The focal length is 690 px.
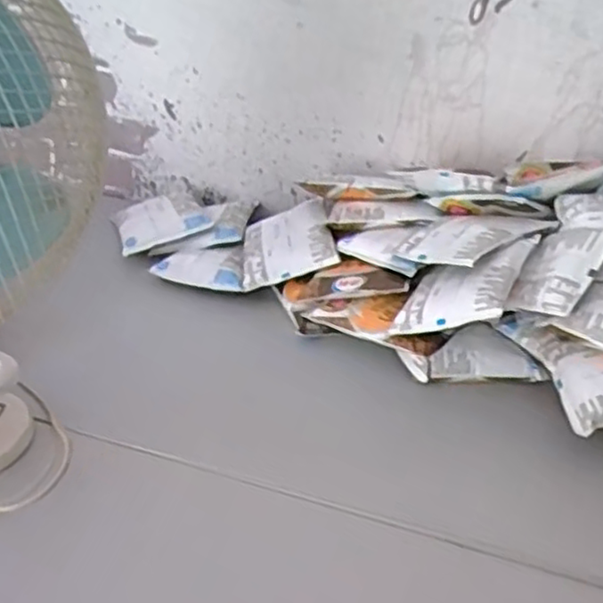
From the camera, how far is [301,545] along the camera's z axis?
1.474 ft

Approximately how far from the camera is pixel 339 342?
2.054 ft

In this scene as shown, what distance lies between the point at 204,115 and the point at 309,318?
0.300 metres

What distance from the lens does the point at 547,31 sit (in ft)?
2.127

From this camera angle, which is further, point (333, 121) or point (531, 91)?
point (333, 121)

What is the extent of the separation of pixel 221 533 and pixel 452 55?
0.502 m

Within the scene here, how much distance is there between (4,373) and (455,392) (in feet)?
1.167

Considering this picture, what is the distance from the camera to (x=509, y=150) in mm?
706

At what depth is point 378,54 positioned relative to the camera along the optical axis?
2.300ft

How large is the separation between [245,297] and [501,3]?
367 millimetres

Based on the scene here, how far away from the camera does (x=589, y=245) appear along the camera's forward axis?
55.3 cm

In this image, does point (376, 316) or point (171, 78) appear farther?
point (171, 78)

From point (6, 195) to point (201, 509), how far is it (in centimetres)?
22.7

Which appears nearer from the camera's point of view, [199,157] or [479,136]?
[479,136]

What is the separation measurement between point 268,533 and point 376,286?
0.249m

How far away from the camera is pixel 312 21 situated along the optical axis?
0.703 metres

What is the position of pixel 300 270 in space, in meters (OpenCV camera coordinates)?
(-0.001, -0.030, 0.658)

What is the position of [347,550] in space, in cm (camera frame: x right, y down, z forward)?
(3.1, 16.5, 45.6)

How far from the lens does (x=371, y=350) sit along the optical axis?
2.029 feet

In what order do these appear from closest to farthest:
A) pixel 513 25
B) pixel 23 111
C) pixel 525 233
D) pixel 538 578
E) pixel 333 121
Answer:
pixel 23 111
pixel 538 578
pixel 525 233
pixel 513 25
pixel 333 121

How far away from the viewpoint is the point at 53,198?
1.183ft

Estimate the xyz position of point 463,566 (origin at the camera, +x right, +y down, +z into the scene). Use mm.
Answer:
(108, 176, 457)

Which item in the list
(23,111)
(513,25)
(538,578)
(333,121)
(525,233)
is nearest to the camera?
(23,111)
